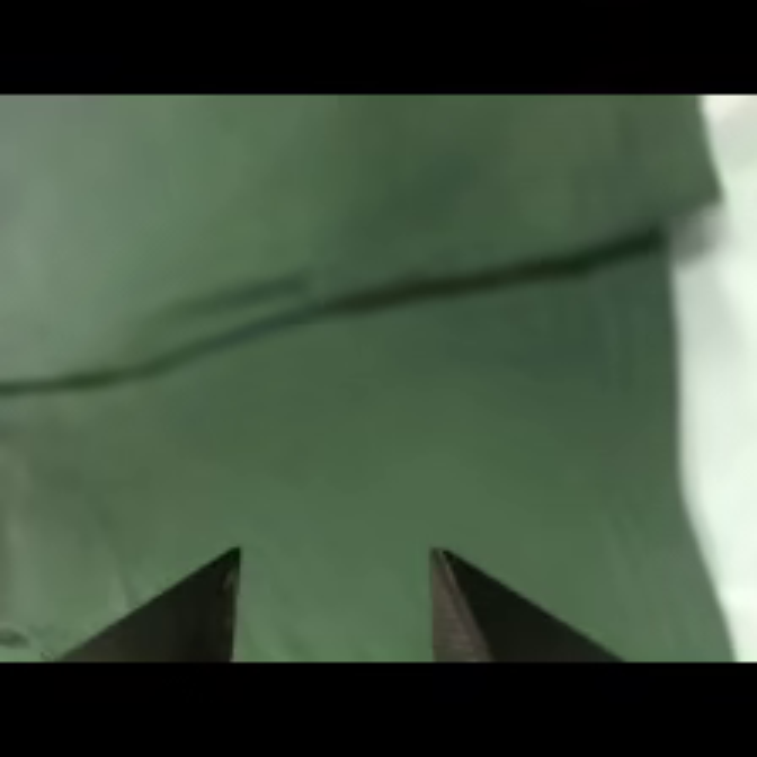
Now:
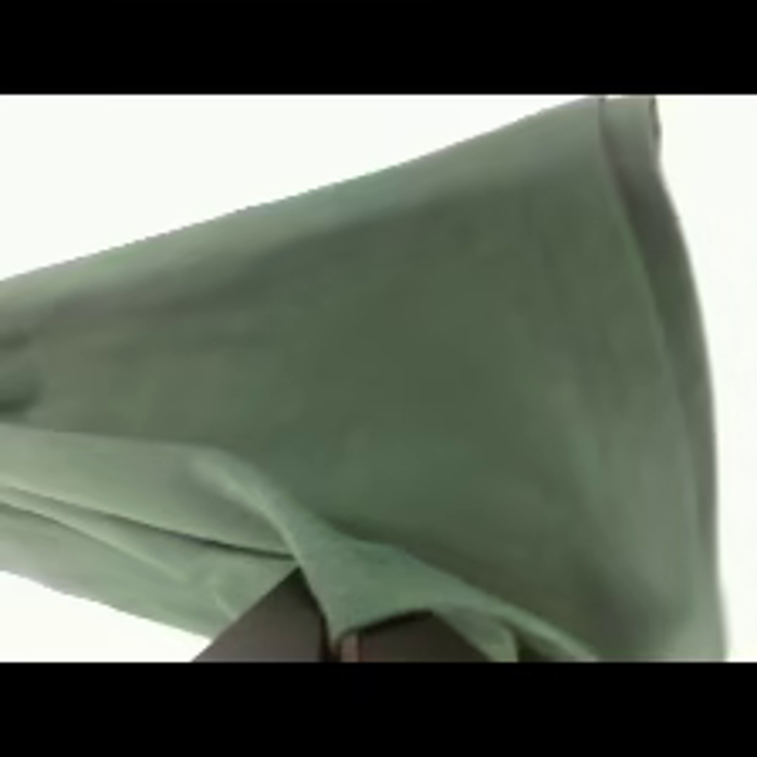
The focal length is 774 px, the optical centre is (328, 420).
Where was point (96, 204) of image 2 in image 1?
out of view
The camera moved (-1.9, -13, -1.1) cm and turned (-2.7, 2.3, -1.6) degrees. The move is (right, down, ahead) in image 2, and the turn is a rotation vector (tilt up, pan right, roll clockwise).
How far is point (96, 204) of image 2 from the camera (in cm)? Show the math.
Match in image 1: out of view, so can't triangulate
Depth by eye ≈ 31.9 cm
